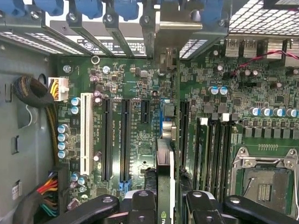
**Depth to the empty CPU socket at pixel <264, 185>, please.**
About 235 millimeters.

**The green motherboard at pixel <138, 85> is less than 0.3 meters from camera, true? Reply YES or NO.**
YES

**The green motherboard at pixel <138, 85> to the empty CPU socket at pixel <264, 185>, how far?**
~180 millimeters

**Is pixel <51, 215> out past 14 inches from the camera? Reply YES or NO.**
NO

